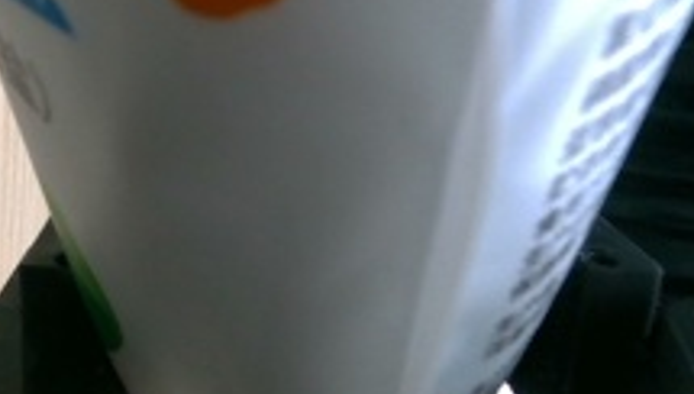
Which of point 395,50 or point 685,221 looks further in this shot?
point 685,221

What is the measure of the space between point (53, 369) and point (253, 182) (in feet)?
0.126

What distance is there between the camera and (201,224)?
0.190 ft

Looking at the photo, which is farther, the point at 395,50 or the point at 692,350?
the point at 692,350

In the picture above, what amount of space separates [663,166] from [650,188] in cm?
5.7

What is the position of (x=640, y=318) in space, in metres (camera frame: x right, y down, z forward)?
(0.030, 0.013, 0.080)

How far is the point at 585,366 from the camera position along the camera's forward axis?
8.2 cm

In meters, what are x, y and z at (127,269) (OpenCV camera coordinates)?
(-0.021, 0.007, 0.065)

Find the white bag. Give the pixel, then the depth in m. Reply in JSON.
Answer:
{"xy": [337, 172], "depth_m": 0.053}

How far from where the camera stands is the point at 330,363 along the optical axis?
0.066 metres

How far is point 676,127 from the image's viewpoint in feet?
5.329

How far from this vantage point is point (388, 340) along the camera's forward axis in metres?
0.064

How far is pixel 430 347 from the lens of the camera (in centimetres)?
6.6

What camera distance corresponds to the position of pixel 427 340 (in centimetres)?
6.5

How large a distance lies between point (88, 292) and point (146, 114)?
3.0 cm

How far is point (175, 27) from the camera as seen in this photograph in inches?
1.86
